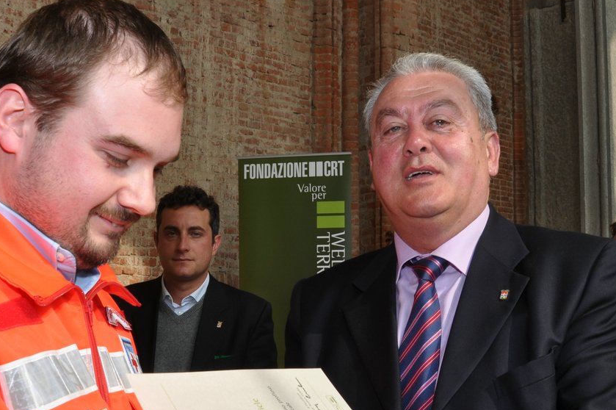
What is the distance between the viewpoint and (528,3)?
602 cm

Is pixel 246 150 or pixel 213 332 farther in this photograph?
pixel 246 150

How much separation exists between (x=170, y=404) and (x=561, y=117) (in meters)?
5.00

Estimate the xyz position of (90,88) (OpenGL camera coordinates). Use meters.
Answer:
(-0.38, 0.20, -1.40)

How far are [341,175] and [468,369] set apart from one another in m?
5.15

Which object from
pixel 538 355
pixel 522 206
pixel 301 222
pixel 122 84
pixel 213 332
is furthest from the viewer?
pixel 522 206

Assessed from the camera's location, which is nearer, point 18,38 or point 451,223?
point 18,38

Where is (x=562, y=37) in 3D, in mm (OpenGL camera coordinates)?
(1854, 1213, -5765)

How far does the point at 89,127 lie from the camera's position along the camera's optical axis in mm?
1391

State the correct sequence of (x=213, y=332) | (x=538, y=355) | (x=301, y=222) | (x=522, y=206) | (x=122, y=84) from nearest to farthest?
(x=122, y=84) < (x=538, y=355) < (x=213, y=332) < (x=301, y=222) < (x=522, y=206)

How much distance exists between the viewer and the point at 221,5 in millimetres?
8432

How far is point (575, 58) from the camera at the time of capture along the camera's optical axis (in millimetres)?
5651

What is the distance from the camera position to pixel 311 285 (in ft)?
7.21

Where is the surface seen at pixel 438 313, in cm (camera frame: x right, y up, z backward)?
(33, -27, -193)

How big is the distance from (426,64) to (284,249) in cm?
493

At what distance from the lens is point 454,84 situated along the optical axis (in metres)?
2.11

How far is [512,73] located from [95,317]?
11.3 m

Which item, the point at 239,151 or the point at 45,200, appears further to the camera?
the point at 239,151

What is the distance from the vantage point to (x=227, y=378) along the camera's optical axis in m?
1.38

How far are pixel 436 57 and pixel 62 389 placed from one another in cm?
134

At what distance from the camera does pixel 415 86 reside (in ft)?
6.96

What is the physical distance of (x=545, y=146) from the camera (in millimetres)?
5753

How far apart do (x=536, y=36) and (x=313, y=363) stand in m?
4.56
